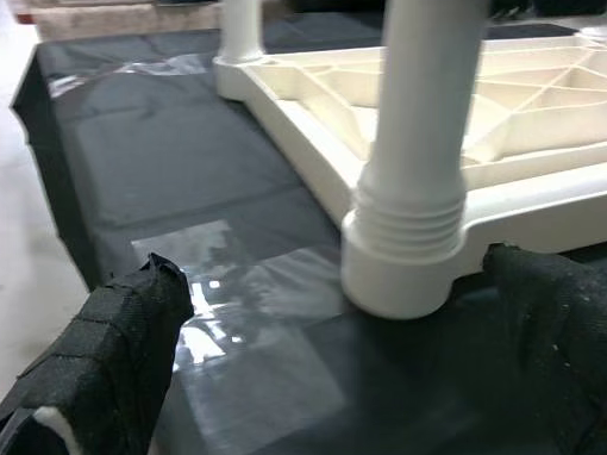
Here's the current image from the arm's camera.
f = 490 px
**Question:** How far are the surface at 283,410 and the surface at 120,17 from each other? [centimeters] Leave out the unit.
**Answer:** 106.0

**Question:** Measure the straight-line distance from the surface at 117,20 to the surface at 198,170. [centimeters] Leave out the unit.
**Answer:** 84.3

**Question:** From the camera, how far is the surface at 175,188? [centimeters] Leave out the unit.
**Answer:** 33.4

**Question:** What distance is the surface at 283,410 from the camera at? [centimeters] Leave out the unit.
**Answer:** 18.4

